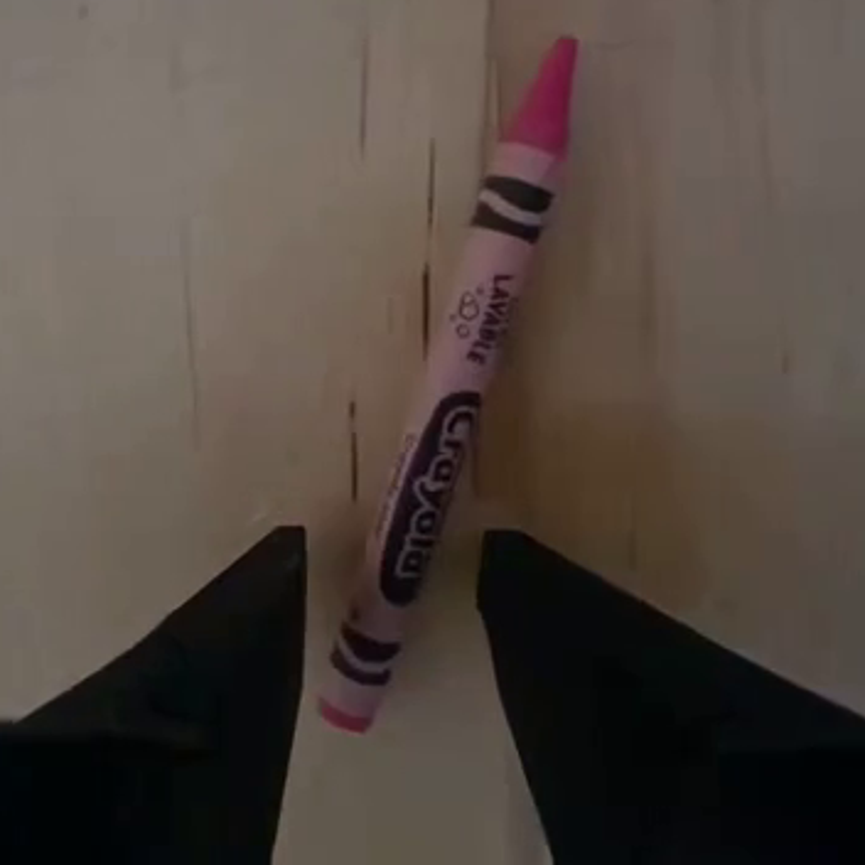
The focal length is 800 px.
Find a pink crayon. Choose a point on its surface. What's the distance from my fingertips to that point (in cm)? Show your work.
Where the fingertips would meet: pixel (406, 568), depth ≈ 11.0 cm
Pink crayon: pixel (455, 387), depth ≈ 9.2 cm
Ahead = object depth - fingertip depth = 9.2 - 11.0 = -1.8 cm
Right of the fingertips ≈ 0.4 cm
Down from the fingertips ≈ -2.4 cm
Total distance = √(ahead² + right² + down²) = √((-1.8)² + 0.4² + (-2.4)²) = 3.0 cm
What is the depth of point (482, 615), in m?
0.103
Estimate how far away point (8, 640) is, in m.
0.110
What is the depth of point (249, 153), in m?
0.096
